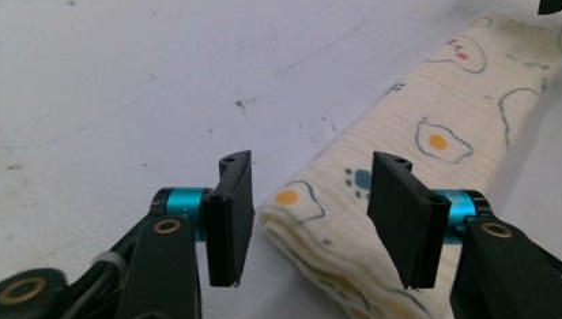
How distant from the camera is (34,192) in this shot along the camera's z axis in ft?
0.435

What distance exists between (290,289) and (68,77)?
17.4cm

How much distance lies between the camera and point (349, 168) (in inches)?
5.59

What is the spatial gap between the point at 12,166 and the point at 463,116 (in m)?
0.240

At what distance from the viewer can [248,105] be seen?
0.596 ft

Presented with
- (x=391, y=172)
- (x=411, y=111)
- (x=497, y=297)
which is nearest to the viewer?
(x=497, y=297)

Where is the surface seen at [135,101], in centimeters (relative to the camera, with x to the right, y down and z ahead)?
(-8.4, -3.4, 17.1)

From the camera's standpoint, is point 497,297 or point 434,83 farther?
point 434,83

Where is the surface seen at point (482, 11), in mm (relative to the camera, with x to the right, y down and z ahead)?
(210, -154, 305)

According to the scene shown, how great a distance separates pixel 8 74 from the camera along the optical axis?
0.171m

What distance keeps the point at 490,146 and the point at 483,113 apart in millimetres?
26

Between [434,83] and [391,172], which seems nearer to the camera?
[391,172]

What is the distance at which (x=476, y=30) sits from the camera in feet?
0.784

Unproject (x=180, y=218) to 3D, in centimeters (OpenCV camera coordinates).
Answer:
(-2.4, 1.4, 7.0)

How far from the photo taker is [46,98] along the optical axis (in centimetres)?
16.4

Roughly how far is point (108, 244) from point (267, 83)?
128 mm

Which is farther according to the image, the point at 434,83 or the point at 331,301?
the point at 434,83

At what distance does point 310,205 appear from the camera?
127mm

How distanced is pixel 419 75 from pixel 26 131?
0.228 meters

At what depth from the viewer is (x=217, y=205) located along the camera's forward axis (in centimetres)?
7.1

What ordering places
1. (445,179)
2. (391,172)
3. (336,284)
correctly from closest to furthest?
(391,172), (336,284), (445,179)

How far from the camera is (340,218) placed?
0.125m

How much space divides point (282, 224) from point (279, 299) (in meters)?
0.030
